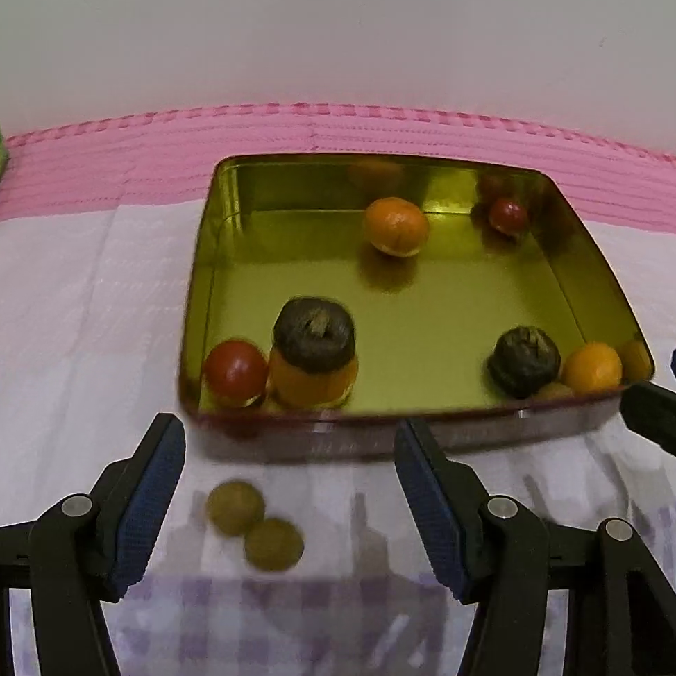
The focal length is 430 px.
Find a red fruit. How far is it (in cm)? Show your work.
Position in the image: (237, 371)
Edge pixels: (219, 343), (253, 400)
Size in the image = √((253 − 219)² + (400 − 343)²) = 66 px
True size ≈ 3.1 cm
Depth = focal length × true size / size in the image = 430 × 3.1 / 66 = 20.2 cm
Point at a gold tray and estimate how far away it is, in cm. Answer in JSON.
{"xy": [279, 233], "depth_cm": 28.5}
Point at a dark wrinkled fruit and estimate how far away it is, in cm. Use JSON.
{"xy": [522, 365], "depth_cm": 19.7}
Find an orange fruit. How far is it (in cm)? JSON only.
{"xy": [395, 223], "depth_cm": 24.6}
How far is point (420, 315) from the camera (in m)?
0.243
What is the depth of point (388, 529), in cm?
17.0
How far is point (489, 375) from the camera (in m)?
0.218
